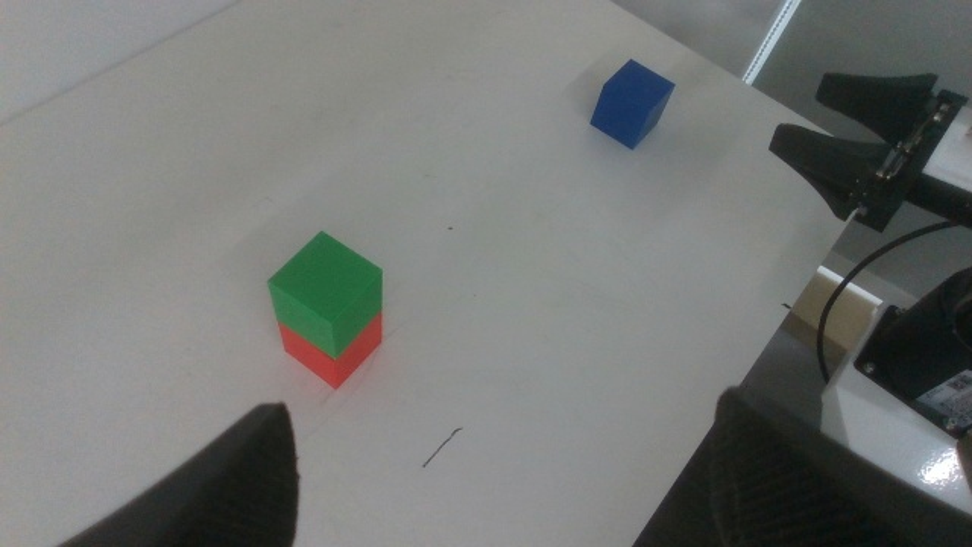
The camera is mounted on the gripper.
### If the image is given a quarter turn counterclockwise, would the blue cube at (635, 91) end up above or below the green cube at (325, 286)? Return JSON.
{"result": "above"}

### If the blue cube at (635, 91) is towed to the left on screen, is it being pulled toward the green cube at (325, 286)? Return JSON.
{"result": "yes"}

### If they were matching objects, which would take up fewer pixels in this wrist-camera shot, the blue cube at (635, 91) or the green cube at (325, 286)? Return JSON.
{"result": "the blue cube"}

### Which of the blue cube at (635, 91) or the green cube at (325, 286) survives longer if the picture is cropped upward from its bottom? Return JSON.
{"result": "the blue cube"}

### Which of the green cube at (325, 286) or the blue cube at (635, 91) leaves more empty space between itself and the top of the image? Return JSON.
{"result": "the green cube"}

